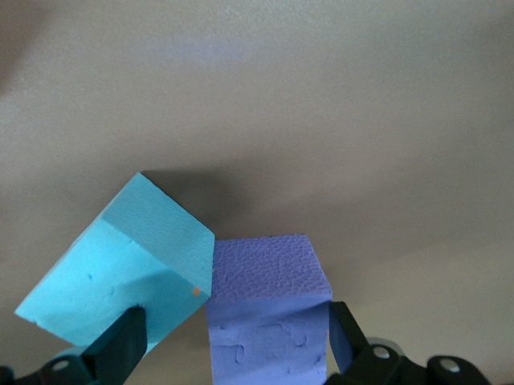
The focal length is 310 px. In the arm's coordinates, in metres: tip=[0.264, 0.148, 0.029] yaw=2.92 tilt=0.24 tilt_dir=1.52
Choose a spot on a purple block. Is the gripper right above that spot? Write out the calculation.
Purple block: pixel (271, 293)
Going straight down, the gripper lands at: (238, 306)
Offset right in the picture: about 0.016 m
Offset up in the picture: about 0.018 m
Picture right, in the arm's axes = (cos(yaw), sin(yaw)) = (cos(2.92), sin(2.92)) = (-0.976, 0.220)
Picture up, in the arm's axes = (-sin(yaw), cos(yaw)) = (-0.220, -0.976)
Move = offset right * picture right + offset up * picture up = 0.016 * (-0.976, 0.220) + 0.018 * (-0.220, -0.976) = (-0.020, -0.014) m
New position = tip + move = (0.264, 0.148) + (-0.020, -0.014) = (0.244, 0.134) m
Length of the move = sqrt((-0.020)^2 + (-0.014)^2) = 0.024 m
Lined up (within 0.02 m)? 0.024 >= 0.02, so no
